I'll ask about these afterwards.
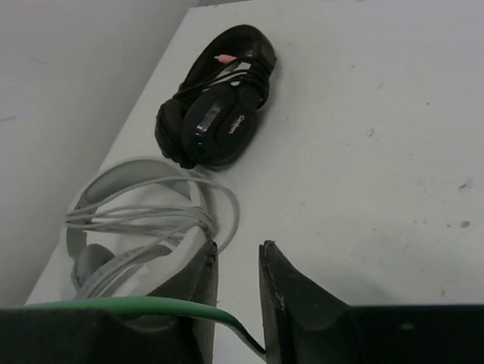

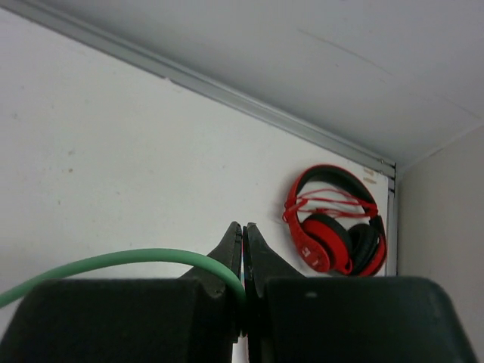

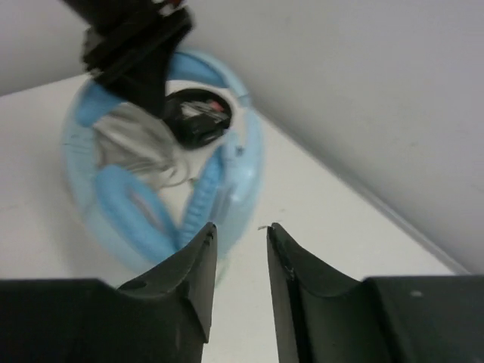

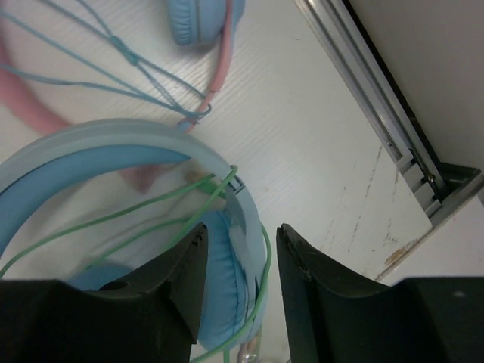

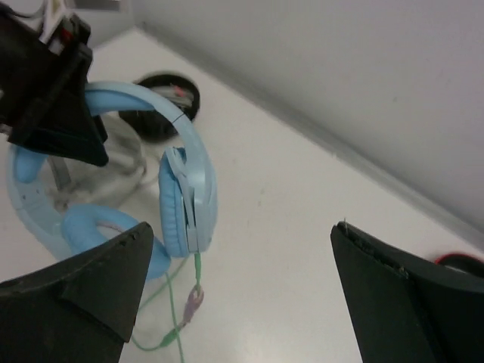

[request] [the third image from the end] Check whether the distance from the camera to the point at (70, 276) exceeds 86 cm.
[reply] no
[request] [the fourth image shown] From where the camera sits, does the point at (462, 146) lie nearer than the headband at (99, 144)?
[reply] no
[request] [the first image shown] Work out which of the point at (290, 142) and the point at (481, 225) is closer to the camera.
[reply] the point at (481, 225)
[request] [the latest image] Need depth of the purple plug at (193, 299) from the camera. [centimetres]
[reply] 47.1 cm
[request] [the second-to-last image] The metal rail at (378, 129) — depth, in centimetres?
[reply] 31.8 cm
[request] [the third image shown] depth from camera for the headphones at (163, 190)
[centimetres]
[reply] 56.0 cm
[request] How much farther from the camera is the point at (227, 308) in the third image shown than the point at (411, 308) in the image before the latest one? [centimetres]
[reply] 42.5 cm
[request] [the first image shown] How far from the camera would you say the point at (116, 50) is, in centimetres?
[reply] 69.0 cm
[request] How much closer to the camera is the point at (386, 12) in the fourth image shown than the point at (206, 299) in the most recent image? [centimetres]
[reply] 19.3 cm
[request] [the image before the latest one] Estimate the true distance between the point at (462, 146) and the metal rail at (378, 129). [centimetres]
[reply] 10.1 cm
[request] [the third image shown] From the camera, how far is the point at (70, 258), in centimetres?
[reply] 44.5 cm
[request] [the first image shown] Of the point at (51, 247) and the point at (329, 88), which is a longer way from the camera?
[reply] the point at (51, 247)
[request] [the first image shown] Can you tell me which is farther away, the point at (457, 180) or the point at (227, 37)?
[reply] the point at (227, 37)
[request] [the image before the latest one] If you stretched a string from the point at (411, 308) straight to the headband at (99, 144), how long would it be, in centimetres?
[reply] 15.7 cm
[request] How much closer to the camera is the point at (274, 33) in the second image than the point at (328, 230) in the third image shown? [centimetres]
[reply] 13.5 cm
